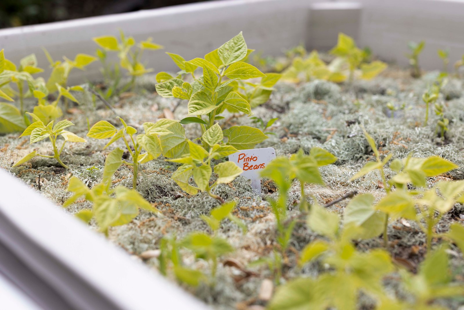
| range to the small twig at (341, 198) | 0.652 m. |
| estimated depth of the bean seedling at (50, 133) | 0.713 m. |
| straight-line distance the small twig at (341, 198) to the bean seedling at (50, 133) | 0.387 m. |
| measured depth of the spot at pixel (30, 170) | 0.780 m. |
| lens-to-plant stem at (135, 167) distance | 0.700 m. |
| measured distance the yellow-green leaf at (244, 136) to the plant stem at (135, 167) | 0.152 m. |
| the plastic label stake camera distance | 0.749 m. |
